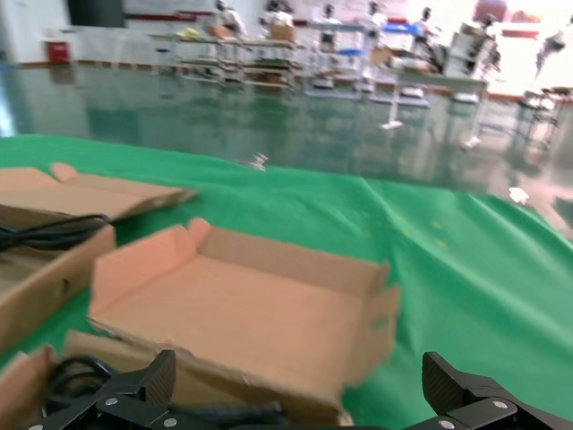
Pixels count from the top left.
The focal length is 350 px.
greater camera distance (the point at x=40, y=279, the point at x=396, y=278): the point at x=396, y=278
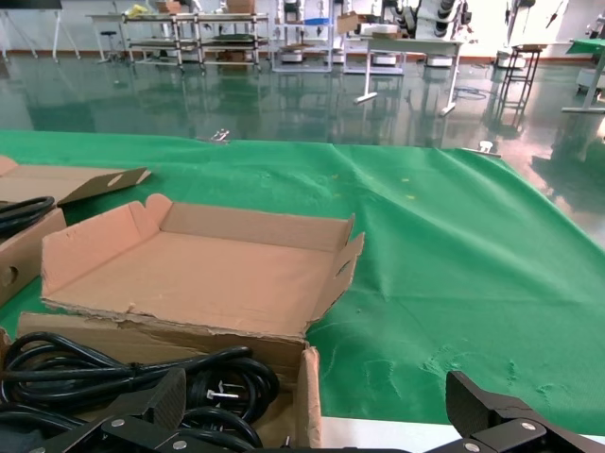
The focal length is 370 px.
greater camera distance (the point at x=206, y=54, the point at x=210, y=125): the point at x=206, y=54
